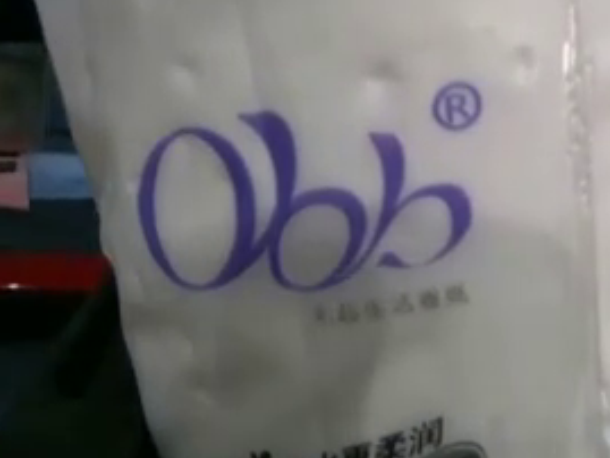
<question>Find the real distance, not the image one, between the spot at pixel (3, 259) and the spot at pixel (46, 248). Give it in centimeters. A rough figure will do. Answer in a sentence.</question>
<answer>It's about 4 cm.</answer>
<question>Find the real distance, not the image one, between the spot at pixel (30, 239) and the spot at pixel (39, 191). Give it in centimeters. A rough figure will do. Answer in a sentence.</question>
<answer>It's about 5 cm.</answer>
<question>Find the real distance, not the image one, between the spot at pixel (35, 214) and the spot at pixel (53, 159). Give it in centimeters. A rough figure will do. Answer in a sentence.</question>
<answer>It's about 6 cm.</answer>
<question>Estimate how far from the lens the spot at pixel (39, 191) is. Give it in centimeters. A rough figure will do. Tell me briefly.</question>
<answer>Approximately 77 cm.</answer>
<question>Is the spot at pixel (35, 214) at less than 50 cm from the camera?</question>
<answer>no</answer>
<question>depth of the spot at pixel (3, 259)
Give it in centimeters. A rough figure will do. Tell me briefly.</question>
<answer>Around 76 cm.</answer>
<question>Along the viewing direction, how far away is the spot at pixel (53, 159) in centimeters? A rough figure will do. Tell me briefly.</question>
<answer>Depth: 78 cm.</answer>
